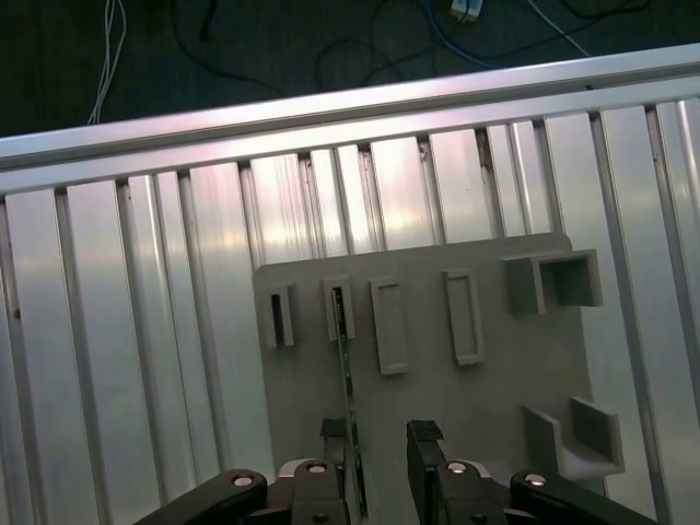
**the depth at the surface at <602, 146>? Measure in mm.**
294 millimeters.

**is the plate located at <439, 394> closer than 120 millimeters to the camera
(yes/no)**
No.

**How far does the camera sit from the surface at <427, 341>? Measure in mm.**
274 millimeters.

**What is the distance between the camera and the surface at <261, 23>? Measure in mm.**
1110 millimeters.

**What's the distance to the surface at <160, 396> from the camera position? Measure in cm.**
27.6 centimeters.

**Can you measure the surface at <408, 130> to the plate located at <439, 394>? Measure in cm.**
17.2 centimeters.

